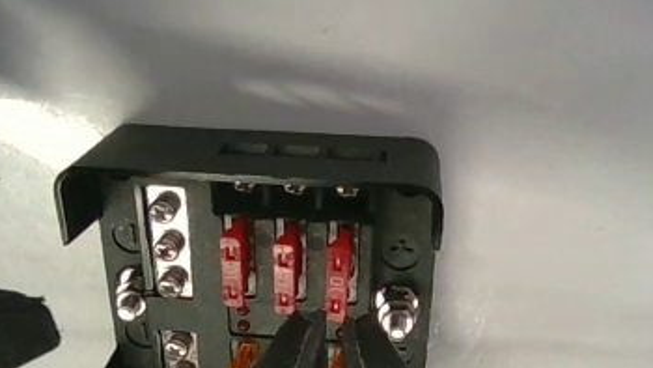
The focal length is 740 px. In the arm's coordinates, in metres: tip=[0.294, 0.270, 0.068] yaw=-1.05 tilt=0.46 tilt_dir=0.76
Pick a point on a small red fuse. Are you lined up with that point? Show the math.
Small red fuse: pixel (237, 234)
Spot straight below the gripper: (334, 268)
Gap right in the image ~ -0.023 m
Gap up in the image ~ 0.008 m
Image right, in the arm's axes = (cos(yaw), sin(yaw)) = (cos(-1.05), sin(-1.05)) = (0.498, -0.867)
Image up, in the arm's axes = (-sin(yaw), cos(yaw)) = (0.867, 0.498)
Move = gap right * image right + gap up * image up = -0.023 * (0.498, -0.867) + 0.008 * (0.867, 0.498) = (-0.005, 0.024) m
Target = tip + move = (0.294, 0.270) + (-0.005, 0.024) = (0.289, 0.294) m
Length of the move = sqrt((-0.005)**2 + 0.024**2) = 0.025 m
Lined up (within 0.02 m)? 0.025 >= 0.02, so no
